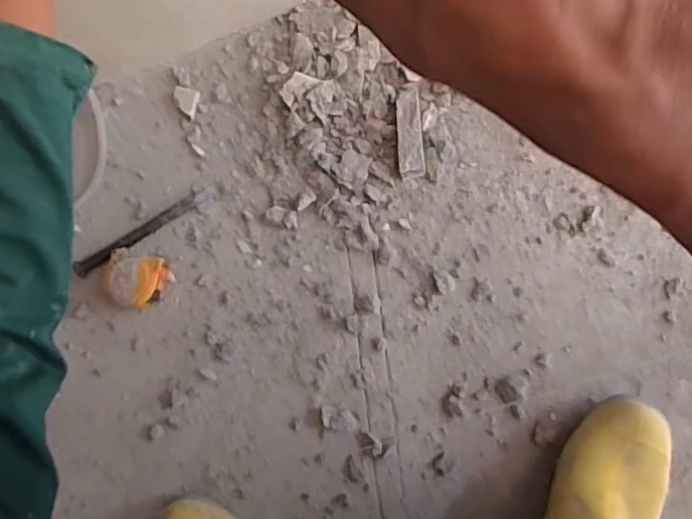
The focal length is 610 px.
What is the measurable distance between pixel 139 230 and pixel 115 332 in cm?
11.9

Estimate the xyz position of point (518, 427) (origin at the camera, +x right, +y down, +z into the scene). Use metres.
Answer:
(0.179, 0.175, 0.635)

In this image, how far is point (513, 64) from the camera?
16.8 centimetres

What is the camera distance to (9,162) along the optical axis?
0.287 metres

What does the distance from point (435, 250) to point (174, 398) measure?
1.067ft

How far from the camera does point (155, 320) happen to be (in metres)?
0.680

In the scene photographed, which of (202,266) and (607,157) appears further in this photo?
(202,266)

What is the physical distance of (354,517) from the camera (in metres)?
0.643

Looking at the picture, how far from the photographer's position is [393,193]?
0.653 metres

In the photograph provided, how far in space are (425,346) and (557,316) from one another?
13.7 centimetres

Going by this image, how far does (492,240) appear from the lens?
637mm

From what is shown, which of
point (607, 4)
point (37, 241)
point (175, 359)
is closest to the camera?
point (607, 4)

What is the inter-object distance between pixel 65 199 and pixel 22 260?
39mm

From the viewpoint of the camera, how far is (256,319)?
2.179 feet

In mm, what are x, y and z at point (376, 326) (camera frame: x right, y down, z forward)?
(33, 72, 653)

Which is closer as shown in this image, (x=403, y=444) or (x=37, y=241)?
(x=37, y=241)

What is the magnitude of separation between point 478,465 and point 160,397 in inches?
13.93

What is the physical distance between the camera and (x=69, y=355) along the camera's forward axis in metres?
0.691

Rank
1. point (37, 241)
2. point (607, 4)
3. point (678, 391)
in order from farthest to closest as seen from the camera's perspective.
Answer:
point (678, 391)
point (37, 241)
point (607, 4)

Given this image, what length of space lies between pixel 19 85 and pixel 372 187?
41.7 cm

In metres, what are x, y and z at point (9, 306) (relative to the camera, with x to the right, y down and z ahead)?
(-0.176, 0.024, 0.315)

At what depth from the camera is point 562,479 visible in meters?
0.589

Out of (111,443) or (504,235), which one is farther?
(111,443)
